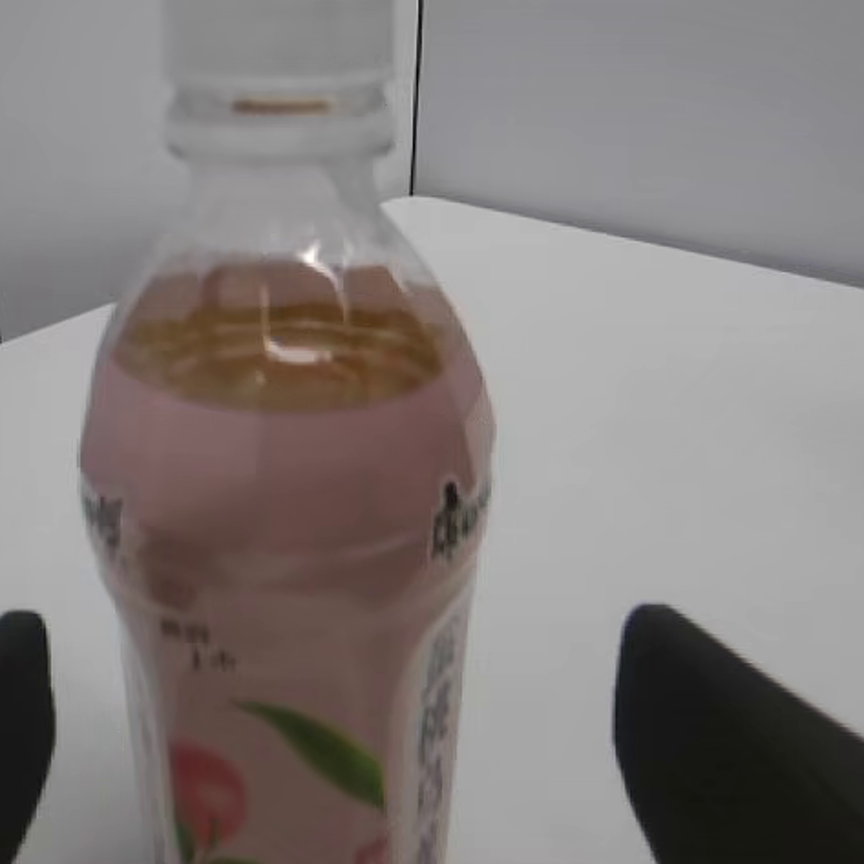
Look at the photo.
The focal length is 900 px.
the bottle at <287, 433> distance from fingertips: 3.4 cm
